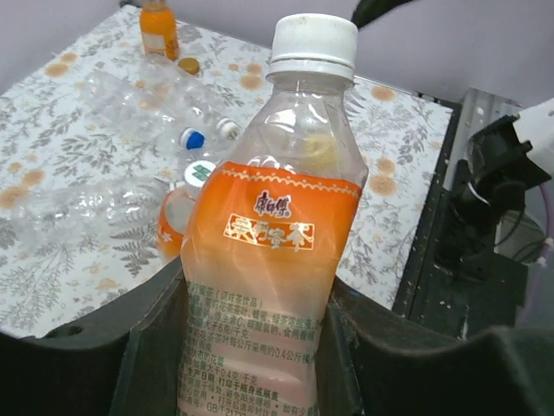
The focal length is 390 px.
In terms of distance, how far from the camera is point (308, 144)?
120 millimetres

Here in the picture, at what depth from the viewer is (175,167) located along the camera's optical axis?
58.3 cm

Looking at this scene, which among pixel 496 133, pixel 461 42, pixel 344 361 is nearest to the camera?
pixel 344 361

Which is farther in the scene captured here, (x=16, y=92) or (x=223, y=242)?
(x=16, y=92)

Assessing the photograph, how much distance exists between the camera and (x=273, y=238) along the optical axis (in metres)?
0.105

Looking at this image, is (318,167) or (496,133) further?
(496,133)

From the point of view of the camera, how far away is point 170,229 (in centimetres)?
34.7

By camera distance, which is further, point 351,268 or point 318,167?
point 351,268

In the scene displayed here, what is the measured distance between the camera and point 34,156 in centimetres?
57.0

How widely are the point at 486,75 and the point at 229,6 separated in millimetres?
505

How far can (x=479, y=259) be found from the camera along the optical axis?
528mm

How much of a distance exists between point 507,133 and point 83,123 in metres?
0.600

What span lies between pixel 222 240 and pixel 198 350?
0.031 metres

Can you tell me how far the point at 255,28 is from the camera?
0.809 m

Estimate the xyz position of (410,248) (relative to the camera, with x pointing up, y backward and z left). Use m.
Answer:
(-0.054, -0.537, -0.178)

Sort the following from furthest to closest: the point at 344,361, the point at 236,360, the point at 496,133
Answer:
the point at 496,133 > the point at 236,360 > the point at 344,361

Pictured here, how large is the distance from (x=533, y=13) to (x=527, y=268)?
393 millimetres

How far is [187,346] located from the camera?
0.356ft

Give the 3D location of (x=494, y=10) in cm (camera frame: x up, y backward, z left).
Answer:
(31.2, -64.0, -34.3)

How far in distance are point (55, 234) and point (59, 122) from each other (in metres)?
0.218

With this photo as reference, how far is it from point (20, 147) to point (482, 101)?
2.585 feet

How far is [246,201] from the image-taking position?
0.357ft

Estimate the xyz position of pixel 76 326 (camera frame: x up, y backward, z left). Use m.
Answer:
(-0.023, -0.075, 0.040)
